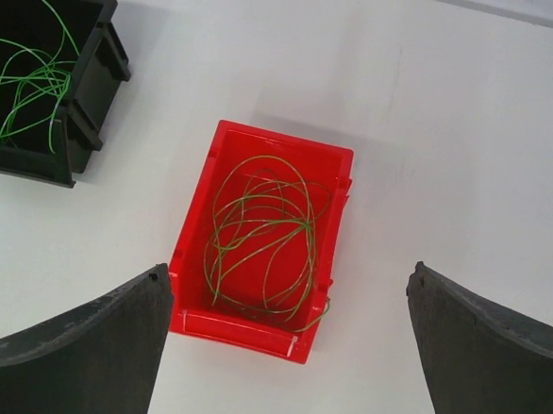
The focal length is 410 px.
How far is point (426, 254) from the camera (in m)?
0.398
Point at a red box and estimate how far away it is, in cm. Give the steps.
Position in the image: (241, 328)
Endpoints: (234, 344), (286, 136)
Size in the image = √((286 − 234)² + (344 − 136)²) = 214 px
Physical size ≈ 17.8 cm
Distance = focal length × physical size ÷ size in the image = 410 × 17.8 ÷ 214 = 34.1 cm
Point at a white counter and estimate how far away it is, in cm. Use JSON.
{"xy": [458, 141], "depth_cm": 44.4}
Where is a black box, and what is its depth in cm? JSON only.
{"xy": [94, 75], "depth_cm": 38.3}
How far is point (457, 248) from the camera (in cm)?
40.2
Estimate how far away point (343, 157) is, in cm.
34.2
